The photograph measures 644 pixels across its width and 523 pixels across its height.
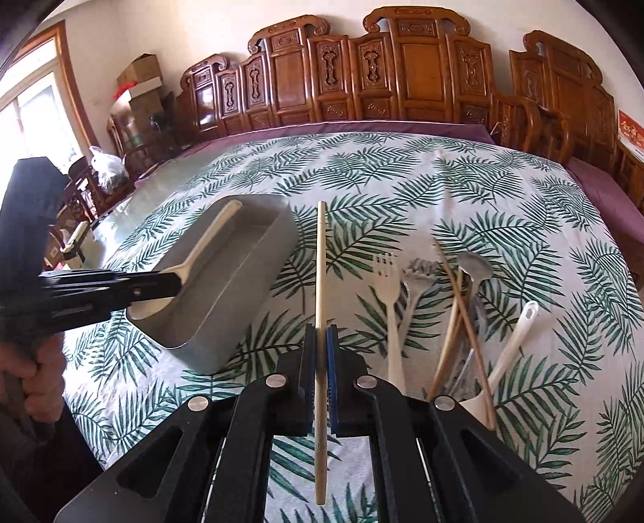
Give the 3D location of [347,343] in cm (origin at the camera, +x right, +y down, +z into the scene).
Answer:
(2.1, 6.7, 19.5)

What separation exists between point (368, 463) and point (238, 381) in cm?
12.3

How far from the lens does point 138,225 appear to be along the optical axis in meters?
0.468

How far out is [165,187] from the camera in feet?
2.020

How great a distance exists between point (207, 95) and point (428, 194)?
174.9 cm

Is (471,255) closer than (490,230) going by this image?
Yes

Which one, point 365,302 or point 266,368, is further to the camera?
point 365,302

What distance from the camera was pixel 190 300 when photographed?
0.259 metres

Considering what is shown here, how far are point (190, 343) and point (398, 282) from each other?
0.615ft

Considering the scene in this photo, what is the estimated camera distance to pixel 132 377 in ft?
0.636

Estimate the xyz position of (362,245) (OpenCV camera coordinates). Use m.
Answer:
(0.044, -0.018, 0.274)

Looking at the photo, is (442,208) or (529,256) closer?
(529,256)

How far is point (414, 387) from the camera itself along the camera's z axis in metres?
0.157

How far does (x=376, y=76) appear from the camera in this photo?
93.5 centimetres

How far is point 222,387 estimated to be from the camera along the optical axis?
0.181 meters

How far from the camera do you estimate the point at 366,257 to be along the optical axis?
260 millimetres

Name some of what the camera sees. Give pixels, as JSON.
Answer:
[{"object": "pale wooden chopstick", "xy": [321, 274]}]

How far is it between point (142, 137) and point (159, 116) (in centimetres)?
21.2
